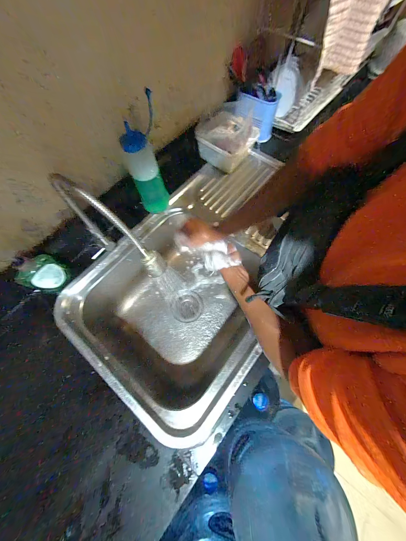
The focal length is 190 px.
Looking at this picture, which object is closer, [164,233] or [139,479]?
[139,479]

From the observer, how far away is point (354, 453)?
0.16 meters

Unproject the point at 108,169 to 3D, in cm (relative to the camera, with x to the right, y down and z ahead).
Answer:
(-24.8, -26.5, 50.6)

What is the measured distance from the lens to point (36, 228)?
441 mm

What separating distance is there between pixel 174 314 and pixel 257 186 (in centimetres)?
53.3

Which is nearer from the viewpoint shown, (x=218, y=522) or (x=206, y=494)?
(x=218, y=522)

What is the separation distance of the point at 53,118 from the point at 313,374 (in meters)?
0.61

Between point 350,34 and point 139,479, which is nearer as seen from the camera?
point 139,479

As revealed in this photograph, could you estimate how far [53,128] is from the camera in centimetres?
38.3

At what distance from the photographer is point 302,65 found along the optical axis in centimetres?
62.8

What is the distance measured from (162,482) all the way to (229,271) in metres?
0.44

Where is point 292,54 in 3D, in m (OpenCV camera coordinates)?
(0.282, -0.679, 0.605)

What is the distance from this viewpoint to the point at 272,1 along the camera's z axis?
1.684 ft

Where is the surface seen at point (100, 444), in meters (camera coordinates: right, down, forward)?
(-0.212, 0.360, 0.398)

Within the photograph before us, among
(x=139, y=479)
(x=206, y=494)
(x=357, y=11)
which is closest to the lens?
(x=139, y=479)

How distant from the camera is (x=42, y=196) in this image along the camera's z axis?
412mm

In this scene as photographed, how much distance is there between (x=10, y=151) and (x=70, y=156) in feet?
0.37

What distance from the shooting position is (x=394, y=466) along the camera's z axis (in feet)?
0.42

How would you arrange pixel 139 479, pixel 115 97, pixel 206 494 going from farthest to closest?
pixel 206 494, pixel 115 97, pixel 139 479

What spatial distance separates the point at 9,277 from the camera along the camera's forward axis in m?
0.43

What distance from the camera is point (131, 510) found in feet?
1.17

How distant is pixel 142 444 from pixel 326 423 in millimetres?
382

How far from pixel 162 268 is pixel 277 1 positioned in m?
0.77
